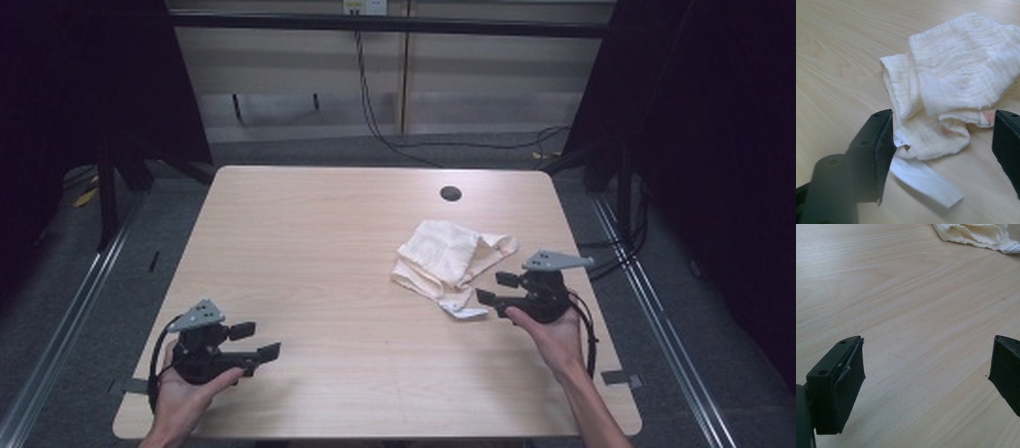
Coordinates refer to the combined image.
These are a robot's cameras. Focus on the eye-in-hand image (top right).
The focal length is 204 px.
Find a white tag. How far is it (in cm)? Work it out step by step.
Position in the image: (926, 179)
Endpoints: (918, 192), (932, 170)
Span in pixels = √((932 - 918)² + (192 - 170)²) = 26 px
Physical span ≈ 2.1 cm
Distance = focal length × physical span / span in pixels = 204 × 2.1 / 26 = 16.5 cm
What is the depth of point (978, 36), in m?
0.228
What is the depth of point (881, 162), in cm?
7.6
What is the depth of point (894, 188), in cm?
17.1
